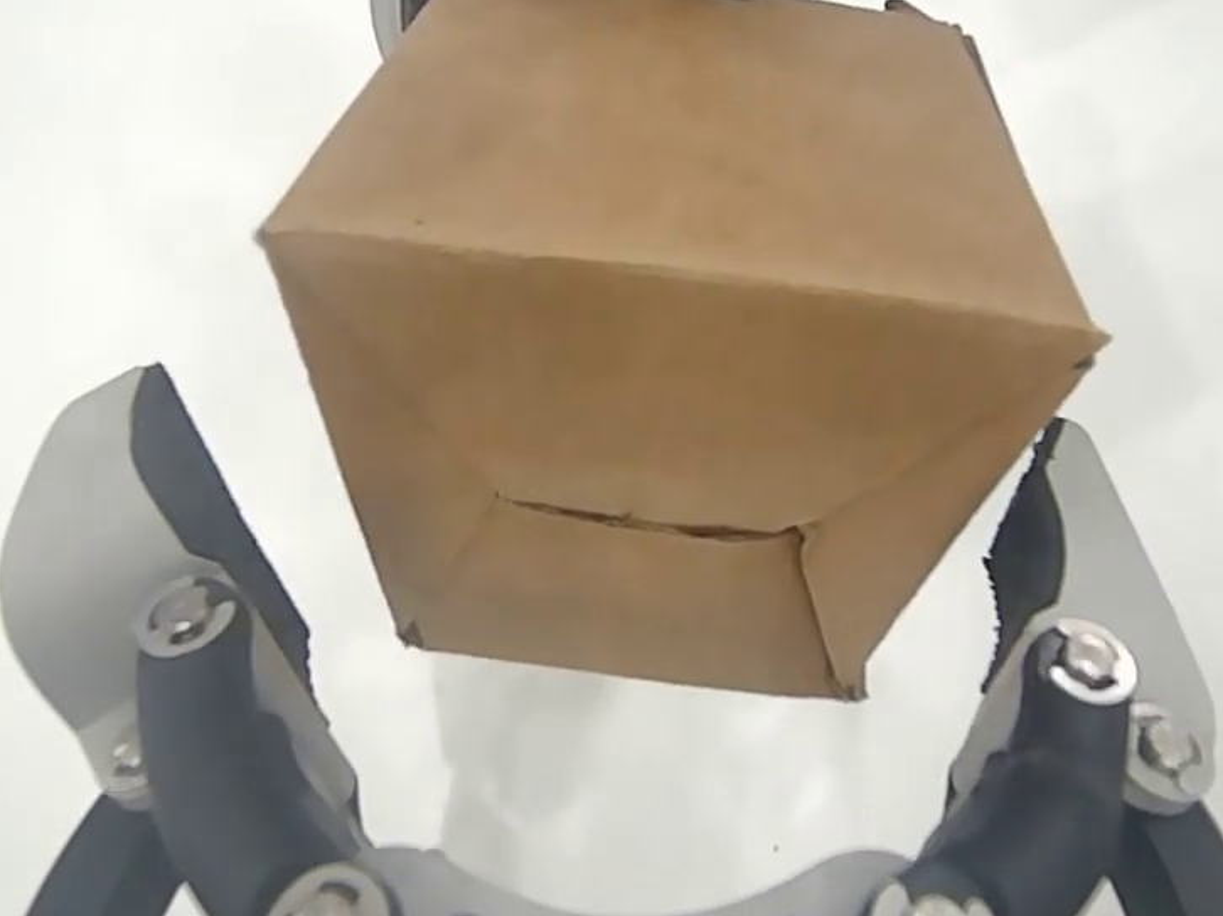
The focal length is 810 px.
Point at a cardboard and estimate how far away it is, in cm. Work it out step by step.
Position in the image: (683, 312)
Opposite edges: (275, 277), (1073, 385)
Apparent span = √((1073 - 275)² + (385 - 277)²) = 805 px
Physical span ≈ 8.7 cm
Depth = focal length × physical span / apparent span = 810 × 8.7 / 805 = 8.8 cm
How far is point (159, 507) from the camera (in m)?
0.090
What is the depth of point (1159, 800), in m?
0.078
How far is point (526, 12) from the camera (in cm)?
11.5
